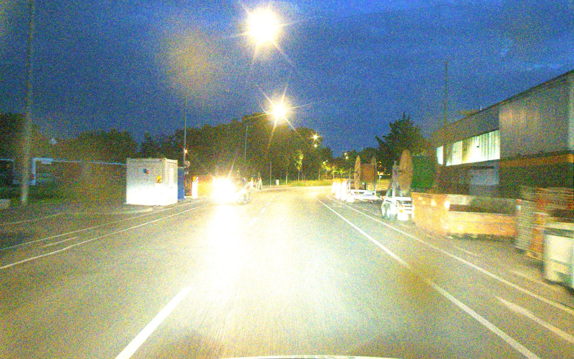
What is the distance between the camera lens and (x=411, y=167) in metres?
19.5

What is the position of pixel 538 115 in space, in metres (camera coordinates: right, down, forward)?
(11.00, -2.58, 21.53)

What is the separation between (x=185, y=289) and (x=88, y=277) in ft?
6.41

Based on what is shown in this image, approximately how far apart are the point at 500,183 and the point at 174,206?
16883 mm

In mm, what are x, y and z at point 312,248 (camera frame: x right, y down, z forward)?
(453, 1517, 10695)

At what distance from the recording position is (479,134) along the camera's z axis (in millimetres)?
43708

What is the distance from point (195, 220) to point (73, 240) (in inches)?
215

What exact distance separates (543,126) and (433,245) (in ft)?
41.0

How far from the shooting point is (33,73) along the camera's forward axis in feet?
70.8

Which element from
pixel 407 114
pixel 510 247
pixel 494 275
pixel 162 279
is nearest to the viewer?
pixel 162 279

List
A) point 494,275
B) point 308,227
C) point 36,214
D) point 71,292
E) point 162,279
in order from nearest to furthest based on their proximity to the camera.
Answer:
point 71,292, point 162,279, point 494,275, point 308,227, point 36,214

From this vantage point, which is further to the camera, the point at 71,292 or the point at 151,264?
the point at 151,264

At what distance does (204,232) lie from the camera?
44.7ft

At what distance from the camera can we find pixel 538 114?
846 inches

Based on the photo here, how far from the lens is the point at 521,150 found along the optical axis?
22953mm

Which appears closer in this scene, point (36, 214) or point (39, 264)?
point (39, 264)

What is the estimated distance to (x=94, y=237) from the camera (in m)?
12.7

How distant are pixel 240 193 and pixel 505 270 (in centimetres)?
2141

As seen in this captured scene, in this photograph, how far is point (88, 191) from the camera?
3162 centimetres

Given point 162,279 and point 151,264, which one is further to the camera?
point 151,264

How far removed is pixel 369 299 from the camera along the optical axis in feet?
21.1

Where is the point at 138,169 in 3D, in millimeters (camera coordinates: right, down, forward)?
(-8660, -377, 27305)

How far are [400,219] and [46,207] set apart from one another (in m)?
14.8
